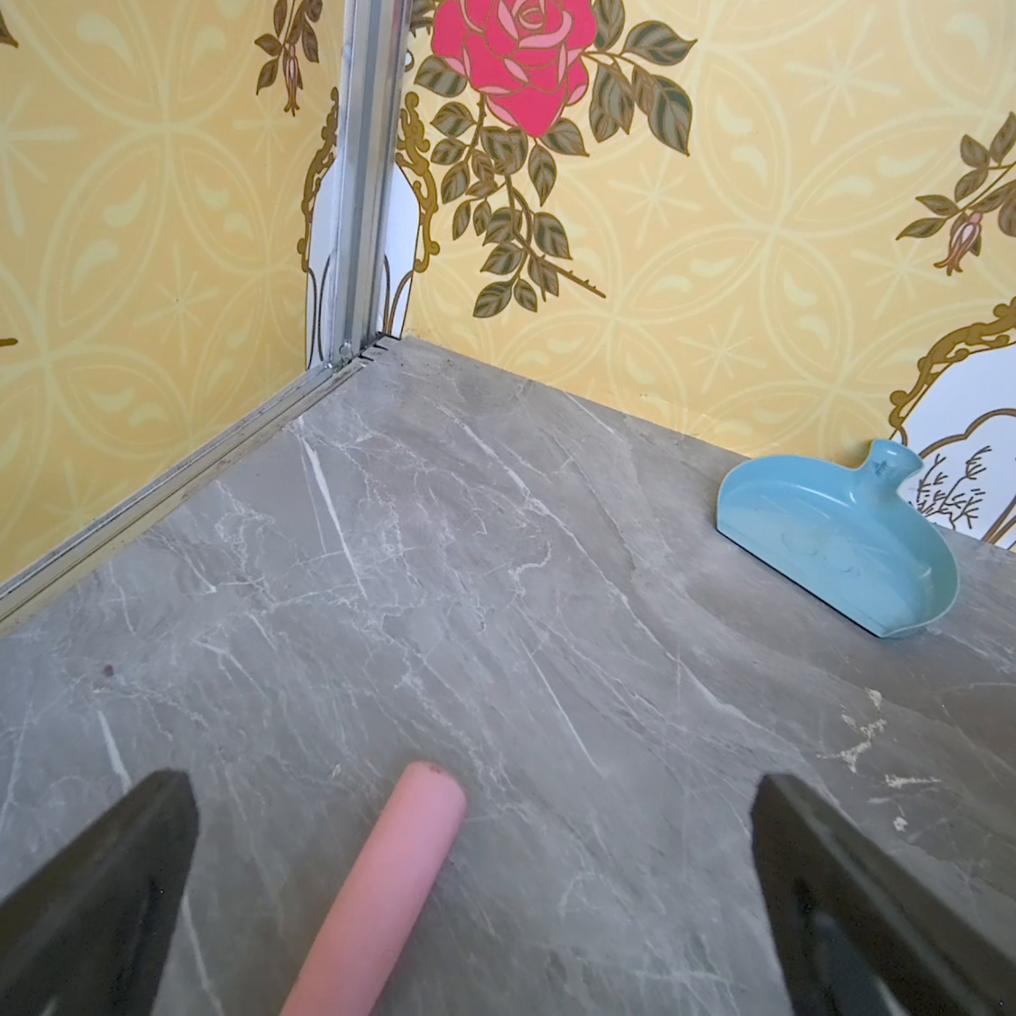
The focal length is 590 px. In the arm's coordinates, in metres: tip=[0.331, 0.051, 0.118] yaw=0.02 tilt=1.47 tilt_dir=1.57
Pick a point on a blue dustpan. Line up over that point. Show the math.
Blue dustpan: pixel (823, 520)
Spot straight below the gripper: below the picture
Gap right in the picture ≈ 0.279 m
Gap up in the picture ≈ 0.278 m
Picture right, in the arm's axes = (cos(yaw), sin(yaw)) = (cos(0.02), sin(0.02)) = (1.000, 0.020)
Picture up, in the arm's axes = (-sin(yaw), cos(yaw)) = (-0.020, 1.000)
Move = gap right × picture right + gap up × picture up = 0.279 × (1.000, 0.020) + 0.278 × (-0.020, 1.000) = (0.273, 0.284) m
Target = tip + move = (0.331, 0.051) + (0.273, 0.284) = (0.604, 0.335) m
Length of the move = √(0.273² + 0.284²) = 0.394 m
Already lined up (within 0.02 m)? 0.394 ≥ 0.02, so no
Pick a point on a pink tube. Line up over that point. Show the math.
Pink tube: pixel (384, 893)
Spot straight below the gripper: below the picture
Gap right in the picture ≈ -0.005 m
Gap up in the picture ≈ 0.028 m
Picture right, in the arm's axes = (cos(yaw), sin(yaw)) = (cos(0.02), sin(0.02)) = (1.000, 0.020)
Picture up, in the arm's axes = (-sin(yaw), cos(yaw)) = (-0.020, 1.000)
Move = gap right × picture right + gap up × picture up = -0.005 × (1.000, 0.020) + 0.028 × (-0.020, 1.000) = (-0.006, 0.028) m
Target = tip + move = (0.331, 0.051) + (-0.006, 0.028) = (0.325, 0.079) m
Length of the move = √((-0.006)² + 0.028²) = 0.029 m
Already lined up (within 0.02 m)? 0.029 ≥ 0.02, so no
